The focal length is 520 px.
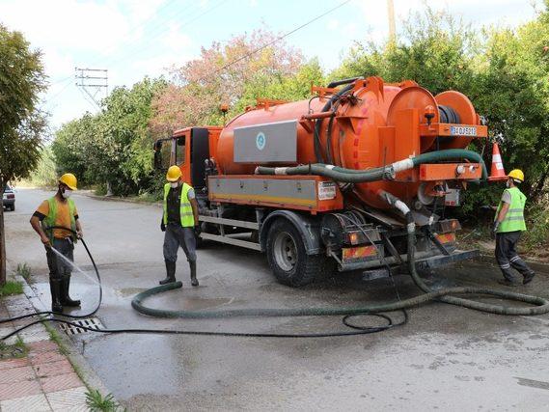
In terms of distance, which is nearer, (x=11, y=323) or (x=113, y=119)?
(x=11, y=323)

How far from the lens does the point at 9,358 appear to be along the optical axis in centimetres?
446

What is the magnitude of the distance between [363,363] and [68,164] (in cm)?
3850

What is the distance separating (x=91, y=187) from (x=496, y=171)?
4063 cm

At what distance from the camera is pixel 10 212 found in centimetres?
2189

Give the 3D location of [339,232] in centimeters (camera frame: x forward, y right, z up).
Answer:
(656, 81, -33)

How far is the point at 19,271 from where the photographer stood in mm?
8190

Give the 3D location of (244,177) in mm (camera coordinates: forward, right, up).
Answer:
(8319, -478, 462)

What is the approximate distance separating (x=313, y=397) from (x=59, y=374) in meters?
2.01

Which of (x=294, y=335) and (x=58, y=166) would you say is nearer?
(x=294, y=335)

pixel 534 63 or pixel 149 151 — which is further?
pixel 149 151

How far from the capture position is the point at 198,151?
33.8 feet

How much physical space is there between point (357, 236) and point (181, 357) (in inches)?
107

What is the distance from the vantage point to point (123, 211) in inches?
832

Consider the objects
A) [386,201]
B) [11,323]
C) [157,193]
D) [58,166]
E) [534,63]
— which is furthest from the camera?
[58,166]

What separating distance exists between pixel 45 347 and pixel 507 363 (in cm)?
405

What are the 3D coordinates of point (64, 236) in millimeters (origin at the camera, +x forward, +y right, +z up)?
(6131, -2493, -366)

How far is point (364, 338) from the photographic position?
510 centimetres

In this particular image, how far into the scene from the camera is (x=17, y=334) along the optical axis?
16.6 feet

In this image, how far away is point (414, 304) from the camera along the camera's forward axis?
5949mm

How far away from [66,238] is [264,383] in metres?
3.34

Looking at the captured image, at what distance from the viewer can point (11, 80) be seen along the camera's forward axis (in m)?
6.12

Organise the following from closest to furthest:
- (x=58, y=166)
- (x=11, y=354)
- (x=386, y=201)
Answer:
(x=11, y=354) → (x=386, y=201) → (x=58, y=166)
